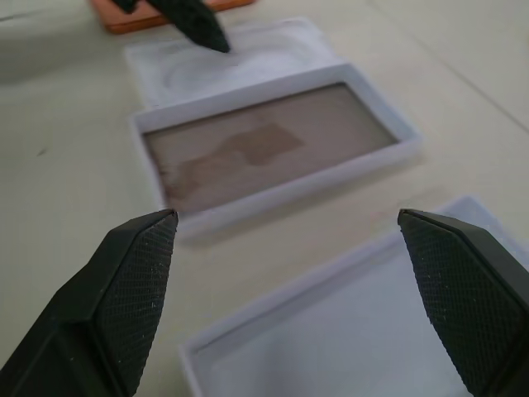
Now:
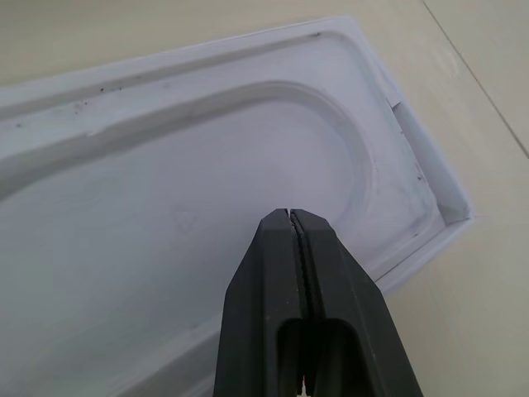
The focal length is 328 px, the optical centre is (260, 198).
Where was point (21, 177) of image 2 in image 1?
[215, 96]
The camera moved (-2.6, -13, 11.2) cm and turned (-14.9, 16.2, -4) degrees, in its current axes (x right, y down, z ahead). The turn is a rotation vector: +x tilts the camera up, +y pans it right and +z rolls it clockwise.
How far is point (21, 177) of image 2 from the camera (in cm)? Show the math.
Match in image 1: (215, 96)
Lens distortion: small
Without the rotation = (215, 96) rotated by (14.9, -16.2, 4) degrees = (112, -31)
Parallax in y = -31 − 177 = -208 px
Pixels from centre = -31 − 198 = -229 px
Depth = (focal length × move down − pixels from centre × move ahead) ÷ parallax = (328 × (-13) − (-229) × 11.2) ÷ (-208) = (-4264 − (-2564.8)) ÷ (-208) = -1699.2 ÷ (-208) = 8.2 cm
